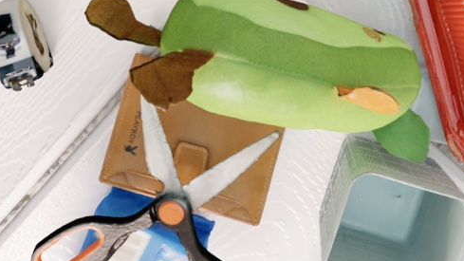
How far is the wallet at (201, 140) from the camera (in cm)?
68.1
